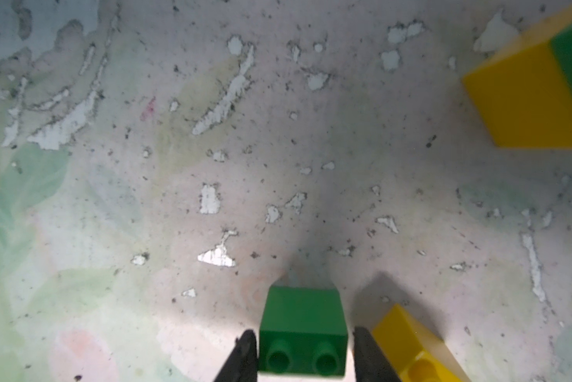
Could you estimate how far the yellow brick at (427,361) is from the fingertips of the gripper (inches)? The gap is 2 in.
